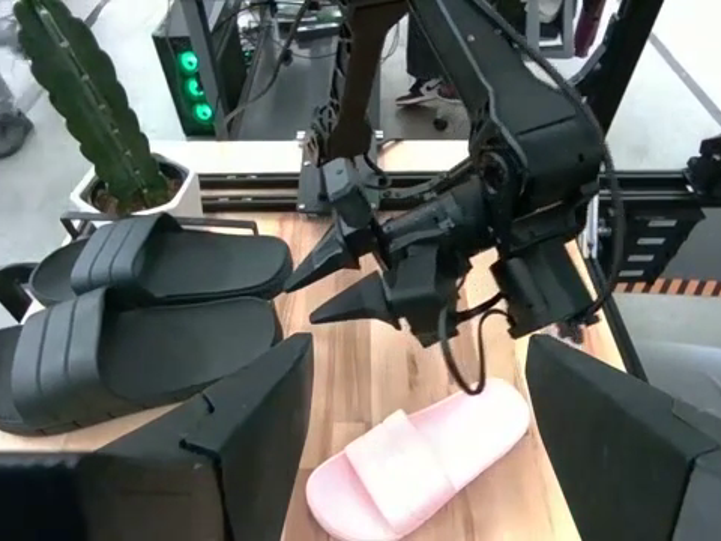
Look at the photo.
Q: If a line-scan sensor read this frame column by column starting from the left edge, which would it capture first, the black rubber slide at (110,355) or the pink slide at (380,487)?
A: The black rubber slide.
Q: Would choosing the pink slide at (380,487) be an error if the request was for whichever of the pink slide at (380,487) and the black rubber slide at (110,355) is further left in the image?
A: Yes.
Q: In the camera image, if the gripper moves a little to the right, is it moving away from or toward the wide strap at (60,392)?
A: Away from.
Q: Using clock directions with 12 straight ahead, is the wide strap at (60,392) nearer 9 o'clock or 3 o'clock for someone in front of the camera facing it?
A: 3 o'clock.
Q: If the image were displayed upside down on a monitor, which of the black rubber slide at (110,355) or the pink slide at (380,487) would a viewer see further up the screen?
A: The pink slide.
